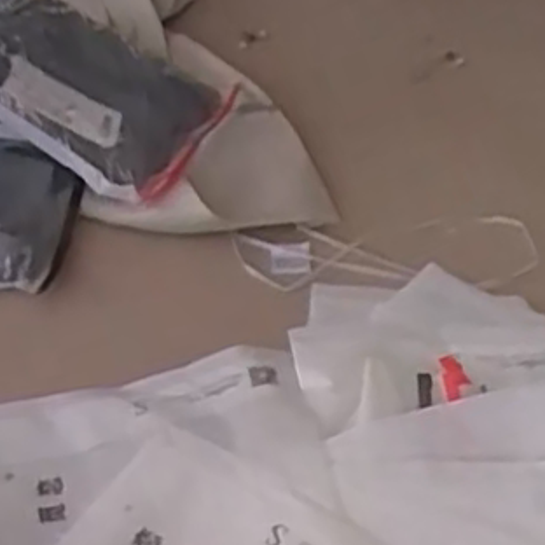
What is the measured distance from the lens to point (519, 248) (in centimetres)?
109.6

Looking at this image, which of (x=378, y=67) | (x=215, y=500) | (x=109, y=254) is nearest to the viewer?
(x=215, y=500)

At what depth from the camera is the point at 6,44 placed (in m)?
1.04

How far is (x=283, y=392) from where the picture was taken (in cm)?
88.9

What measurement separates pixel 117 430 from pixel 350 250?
32.2cm

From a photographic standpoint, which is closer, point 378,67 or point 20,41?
point 20,41

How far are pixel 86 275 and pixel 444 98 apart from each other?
594 millimetres

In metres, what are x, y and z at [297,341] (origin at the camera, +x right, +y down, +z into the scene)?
(0.022, 0.061, 0.920)

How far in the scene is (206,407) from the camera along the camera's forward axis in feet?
2.91

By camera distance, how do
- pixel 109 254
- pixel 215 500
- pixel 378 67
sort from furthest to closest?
pixel 378 67, pixel 109 254, pixel 215 500

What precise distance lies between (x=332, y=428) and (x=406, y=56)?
2.293 ft

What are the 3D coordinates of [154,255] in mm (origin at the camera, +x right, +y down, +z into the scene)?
(-119, -15, 1068)

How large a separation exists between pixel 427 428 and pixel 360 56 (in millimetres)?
667

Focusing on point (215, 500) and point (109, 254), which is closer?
point (215, 500)

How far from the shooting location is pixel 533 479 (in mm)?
841

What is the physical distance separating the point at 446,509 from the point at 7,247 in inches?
18.64

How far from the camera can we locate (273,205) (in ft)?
3.53

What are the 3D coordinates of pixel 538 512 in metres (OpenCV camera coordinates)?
(0.214, 0.192, 0.819)

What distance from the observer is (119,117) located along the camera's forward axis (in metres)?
1.12

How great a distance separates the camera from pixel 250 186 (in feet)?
3.54

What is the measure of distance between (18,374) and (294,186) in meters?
0.35

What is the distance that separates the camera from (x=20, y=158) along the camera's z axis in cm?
107.4
